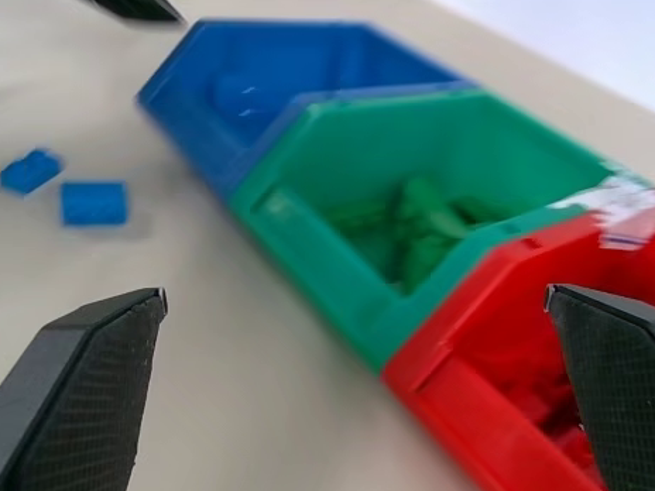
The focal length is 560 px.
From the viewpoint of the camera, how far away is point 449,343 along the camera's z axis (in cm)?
20.3

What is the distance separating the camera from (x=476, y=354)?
0.671ft

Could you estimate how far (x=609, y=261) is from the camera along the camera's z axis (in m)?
0.26

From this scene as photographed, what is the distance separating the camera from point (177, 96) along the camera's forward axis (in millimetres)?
326

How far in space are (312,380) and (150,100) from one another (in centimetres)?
20.0

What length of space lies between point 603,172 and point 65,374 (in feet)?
0.97

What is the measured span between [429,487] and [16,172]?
255 mm

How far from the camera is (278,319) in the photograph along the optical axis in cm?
25.8

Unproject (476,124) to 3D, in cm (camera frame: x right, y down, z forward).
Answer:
(9.1, -7.4, 34.4)

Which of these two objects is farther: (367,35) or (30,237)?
(367,35)

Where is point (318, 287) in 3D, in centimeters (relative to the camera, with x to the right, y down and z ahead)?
(-0.4, 1.8, 23.9)

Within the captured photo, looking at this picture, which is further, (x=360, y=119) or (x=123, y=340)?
(x=360, y=119)

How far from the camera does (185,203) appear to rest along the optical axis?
0.32 meters

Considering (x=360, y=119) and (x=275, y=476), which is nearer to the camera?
(x=275, y=476)

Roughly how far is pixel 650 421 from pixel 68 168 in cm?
32.3

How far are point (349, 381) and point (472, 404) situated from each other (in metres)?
0.06

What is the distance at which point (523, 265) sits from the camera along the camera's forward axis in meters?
0.20

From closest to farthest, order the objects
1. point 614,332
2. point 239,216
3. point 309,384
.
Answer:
1. point 614,332
2. point 309,384
3. point 239,216

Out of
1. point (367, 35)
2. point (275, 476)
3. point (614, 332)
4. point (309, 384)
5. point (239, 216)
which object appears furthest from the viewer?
point (367, 35)

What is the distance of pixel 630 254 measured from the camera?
273mm

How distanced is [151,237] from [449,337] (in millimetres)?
164

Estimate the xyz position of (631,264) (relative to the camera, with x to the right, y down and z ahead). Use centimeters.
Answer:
(15.2, 0.9, 27.6)

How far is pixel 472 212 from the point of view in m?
0.34
